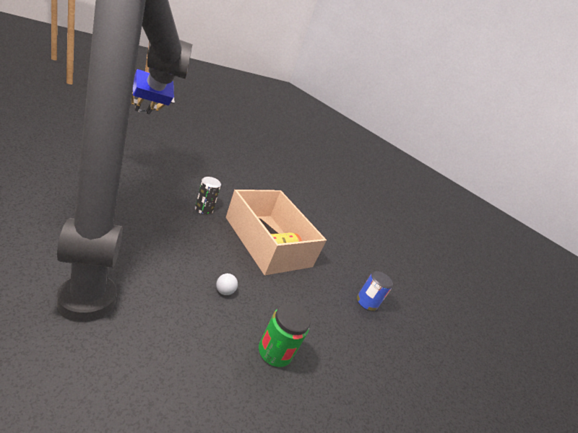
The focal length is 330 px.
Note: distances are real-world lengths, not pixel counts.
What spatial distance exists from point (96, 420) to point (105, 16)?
64.7cm

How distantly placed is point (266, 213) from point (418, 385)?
756 mm

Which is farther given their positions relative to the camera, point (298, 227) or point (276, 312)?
point (298, 227)

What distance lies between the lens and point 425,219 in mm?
1916

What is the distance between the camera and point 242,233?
111.5 centimetres

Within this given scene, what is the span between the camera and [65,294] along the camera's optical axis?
0.69 metres

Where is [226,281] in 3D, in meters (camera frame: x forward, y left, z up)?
(0.866, 0.163, -0.171)

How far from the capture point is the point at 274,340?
0.73 meters

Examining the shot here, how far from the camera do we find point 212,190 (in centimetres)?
111.7

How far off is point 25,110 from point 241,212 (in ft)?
3.31

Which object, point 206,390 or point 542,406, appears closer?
point 206,390

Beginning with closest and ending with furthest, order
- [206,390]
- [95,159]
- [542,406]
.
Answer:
[95,159]
[206,390]
[542,406]

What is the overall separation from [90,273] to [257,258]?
48.7 centimetres

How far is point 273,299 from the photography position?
0.95m

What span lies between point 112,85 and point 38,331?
497mm

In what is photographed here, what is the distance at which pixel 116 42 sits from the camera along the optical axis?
0.50 metres

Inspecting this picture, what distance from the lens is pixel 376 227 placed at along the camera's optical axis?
1585 millimetres

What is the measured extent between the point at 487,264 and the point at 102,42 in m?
1.83

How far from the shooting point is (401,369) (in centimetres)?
90.0

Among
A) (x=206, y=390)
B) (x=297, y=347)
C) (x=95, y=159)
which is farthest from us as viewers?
(x=297, y=347)

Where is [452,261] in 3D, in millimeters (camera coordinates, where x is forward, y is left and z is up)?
(1571, -775, -214)

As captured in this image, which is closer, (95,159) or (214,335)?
(95,159)

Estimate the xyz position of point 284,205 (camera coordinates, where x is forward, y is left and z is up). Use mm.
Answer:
(1245, 18, 42)
